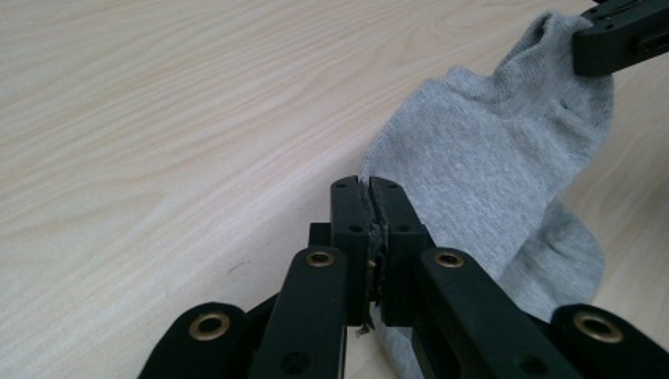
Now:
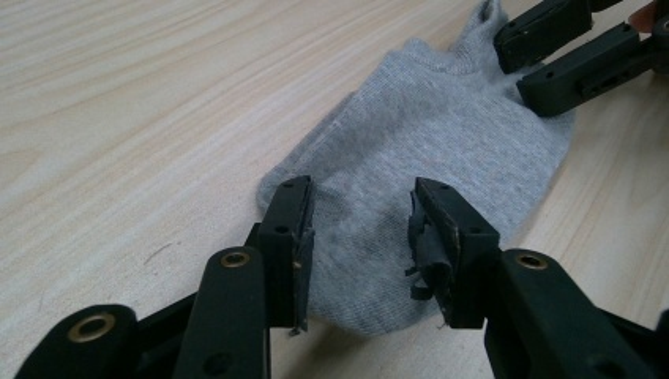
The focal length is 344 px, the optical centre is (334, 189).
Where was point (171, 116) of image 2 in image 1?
[243, 173]
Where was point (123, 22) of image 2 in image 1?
[210, 101]
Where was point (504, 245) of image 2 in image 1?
hidden
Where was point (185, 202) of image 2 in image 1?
[253, 235]
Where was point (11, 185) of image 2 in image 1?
[146, 216]
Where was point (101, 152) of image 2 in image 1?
[199, 197]
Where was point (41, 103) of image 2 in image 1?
[161, 160]
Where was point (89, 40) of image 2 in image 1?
[188, 114]
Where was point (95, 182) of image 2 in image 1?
[196, 217]
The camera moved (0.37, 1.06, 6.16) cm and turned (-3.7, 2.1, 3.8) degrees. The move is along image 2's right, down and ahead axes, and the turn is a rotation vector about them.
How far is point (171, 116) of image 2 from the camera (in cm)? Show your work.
Match in image 1: (243, 173)
Lens distortion: small
Without the rotation = (243, 173) rotated by (3.7, -2.1, -3.8) degrees = (227, 157)
Shift in x = 227 - 171 = 56 px
Pixels from centre = 227 - 334 = -107 px
Depth = (focal length · move right - pixels from centre · move ahead) / shift = (344 · 0.37 - (-107) · 6.16) / 56 = (127.28 - (-659.12)) / 56 = 786.4 / 56 = 14.0 cm
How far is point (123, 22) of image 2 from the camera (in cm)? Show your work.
Match in image 1: (210, 101)
Lens distortion: small
Without the rotation = (210, 101) rotated by (3.7, -2.1, -3.8) degrees = (187, 85)
Shift in x = 187 - 123 = 64 px
Pixels from centre = 187 - 334 = -147 px
Depth = (focal length · move right - pixels from centre · move ahead) / shift = (344 · 0.37 - (-147) · 6.16) / 64 = (127.28 - (-905.52)) / 64 = 1032.8 / 64 = 16.1 cm
